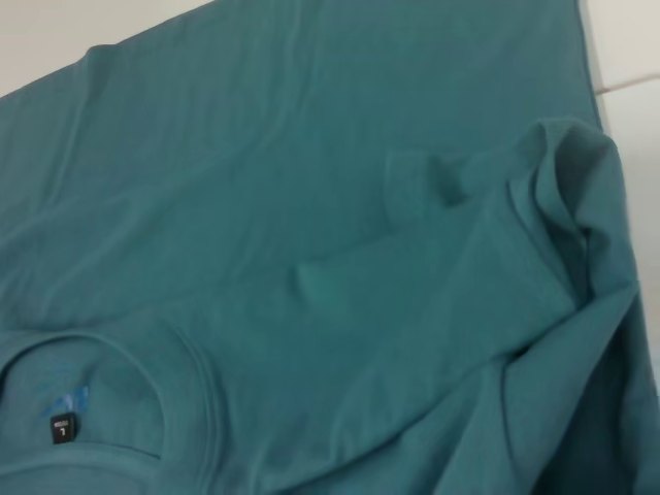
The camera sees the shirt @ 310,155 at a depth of 344 millimetres.
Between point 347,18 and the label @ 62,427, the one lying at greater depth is point 347,18.
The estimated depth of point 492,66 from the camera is 318 millimetres.
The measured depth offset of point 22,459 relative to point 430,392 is 82 millimetres.
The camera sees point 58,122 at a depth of 487 millimetres.
